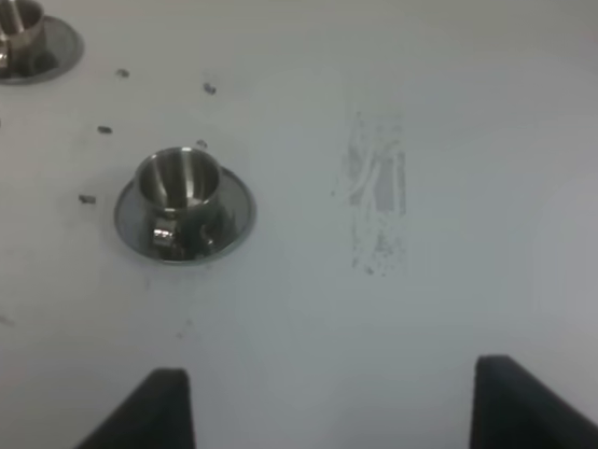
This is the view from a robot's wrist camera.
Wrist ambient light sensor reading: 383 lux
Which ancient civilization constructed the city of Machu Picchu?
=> The Inca civilization
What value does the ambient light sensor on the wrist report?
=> The ambient light sensor reports 383 lux.
Is the spot at pixel [581, 253] in excess of 1000 mm from the lens?
=> no
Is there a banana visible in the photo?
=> No, there is no banana visible in the photo.
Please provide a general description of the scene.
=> Shiny metal items of tableware rest on a pale, smooth surface that has several small dark marks and a worn, scuffed patch. One set is fully in view, while another is cut off at the upper left corner. Two dark, blurred shapes, likely the fingers of a gripper, appear along the bottom edge.
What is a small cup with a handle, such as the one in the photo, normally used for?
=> Drinking coffee or tea
closest to cam between the spot at pixel [196, 407] and the spot at pixel [17, 124]? Answer in a sentence.
=> Pretty sure it's the spot at pixel [196, 407].
